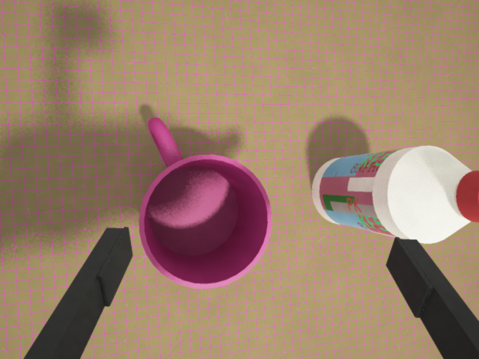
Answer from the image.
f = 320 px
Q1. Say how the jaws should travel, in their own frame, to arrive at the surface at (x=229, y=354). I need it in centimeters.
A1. 2 left, then 19 down, then 8 forward

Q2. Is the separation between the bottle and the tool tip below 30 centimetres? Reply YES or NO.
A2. YES.

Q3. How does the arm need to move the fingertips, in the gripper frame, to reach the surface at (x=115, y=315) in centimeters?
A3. 11 left, then 14 down, then 8 forward

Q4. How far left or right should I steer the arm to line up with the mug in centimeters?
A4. 4 left

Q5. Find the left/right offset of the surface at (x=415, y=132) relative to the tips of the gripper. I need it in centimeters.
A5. 18 right

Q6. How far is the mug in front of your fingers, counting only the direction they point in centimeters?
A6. 14

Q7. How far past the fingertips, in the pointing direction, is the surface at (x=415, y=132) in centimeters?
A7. 23

